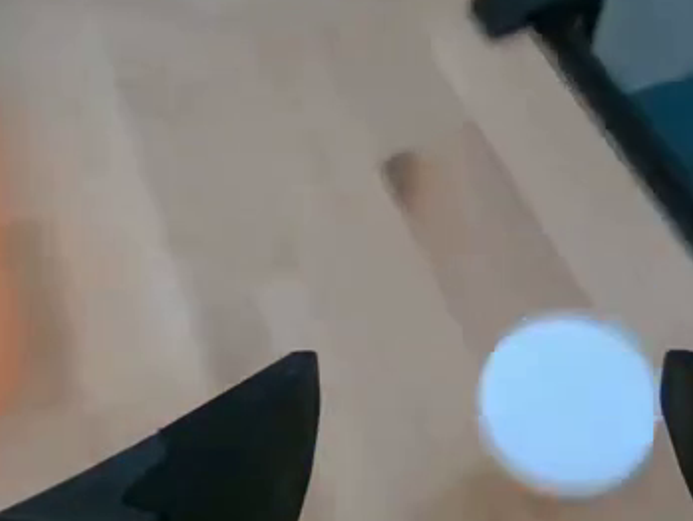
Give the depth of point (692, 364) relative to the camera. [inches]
Roughly 3.6 inches.
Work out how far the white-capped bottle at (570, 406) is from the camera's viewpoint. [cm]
About 15.3 centimetres.
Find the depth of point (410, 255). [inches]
Somewhere near 9.9 inches.
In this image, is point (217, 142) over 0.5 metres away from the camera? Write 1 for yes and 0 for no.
0
